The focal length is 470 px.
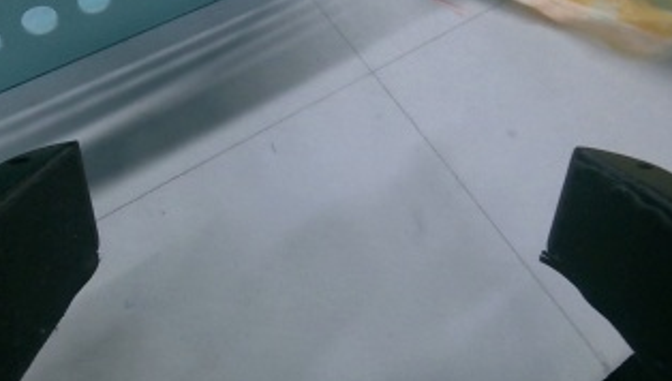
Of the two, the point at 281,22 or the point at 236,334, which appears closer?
the point at 236,334

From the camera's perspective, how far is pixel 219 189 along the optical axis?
5.11 inches

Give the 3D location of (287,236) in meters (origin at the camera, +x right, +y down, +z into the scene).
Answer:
(-0.014, 0.013, 0.128)

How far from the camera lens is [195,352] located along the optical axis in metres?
0.113

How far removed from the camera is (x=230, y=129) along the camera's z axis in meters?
0.137

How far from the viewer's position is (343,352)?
11.9 centimetres

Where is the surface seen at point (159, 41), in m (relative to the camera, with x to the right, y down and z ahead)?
(-0.056, -0.047, 0.144)

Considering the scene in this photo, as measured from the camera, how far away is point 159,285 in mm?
117

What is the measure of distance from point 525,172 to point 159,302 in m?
0.114

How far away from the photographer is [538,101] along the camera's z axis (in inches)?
6.32

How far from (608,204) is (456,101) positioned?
0.084m

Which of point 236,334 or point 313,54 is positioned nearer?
point 236,334

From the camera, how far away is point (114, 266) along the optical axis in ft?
0.383

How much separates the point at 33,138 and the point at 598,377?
16.9 centimetres

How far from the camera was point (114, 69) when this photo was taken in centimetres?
13.8

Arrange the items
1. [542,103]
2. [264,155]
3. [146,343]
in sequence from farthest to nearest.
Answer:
[542,103]
[264,155]
[146,343]

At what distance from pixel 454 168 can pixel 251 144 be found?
0.062 m

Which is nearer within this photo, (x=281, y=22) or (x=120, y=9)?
(x=120, y=9)

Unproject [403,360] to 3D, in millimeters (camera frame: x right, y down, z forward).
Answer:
(17, 44, 121)

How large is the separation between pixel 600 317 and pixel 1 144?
175 millimetres

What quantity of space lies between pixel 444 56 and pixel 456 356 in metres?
0.096

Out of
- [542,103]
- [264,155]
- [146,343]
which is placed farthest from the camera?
[542,103]

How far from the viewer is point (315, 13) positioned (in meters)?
0.159
